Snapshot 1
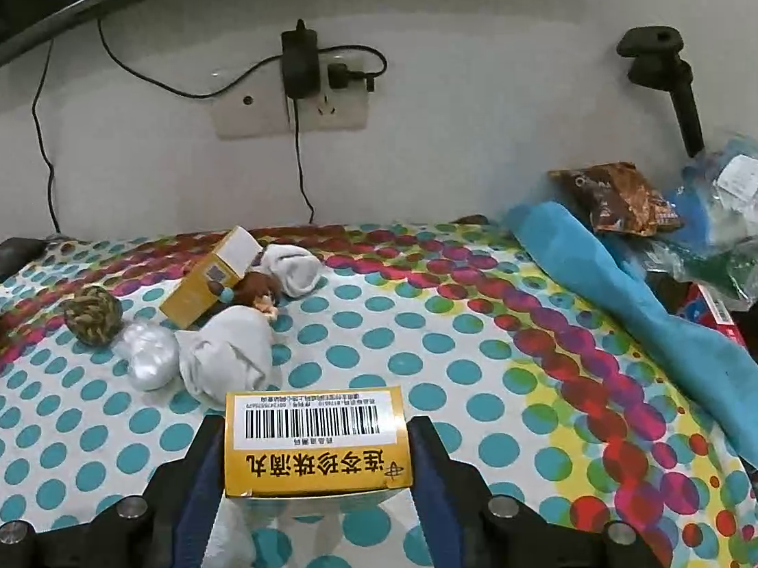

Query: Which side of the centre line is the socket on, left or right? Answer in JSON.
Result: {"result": "left"}
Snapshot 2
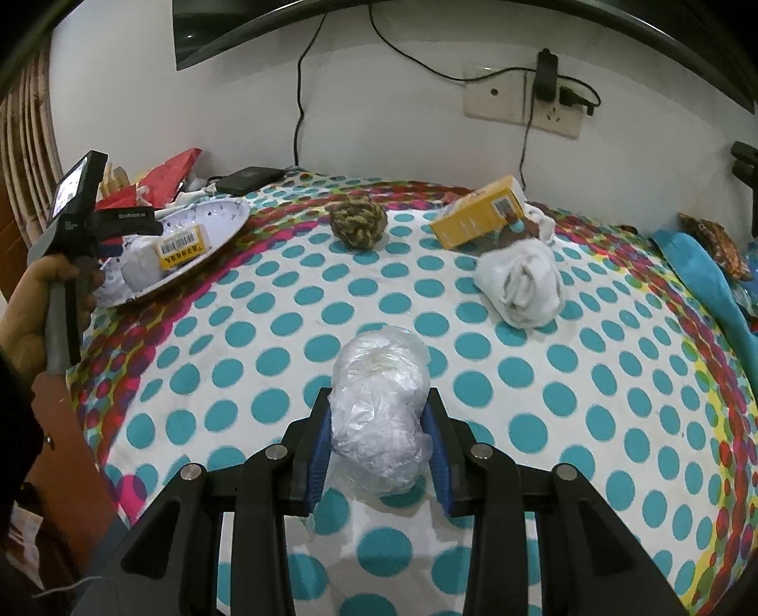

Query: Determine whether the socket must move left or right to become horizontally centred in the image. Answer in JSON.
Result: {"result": "left"}
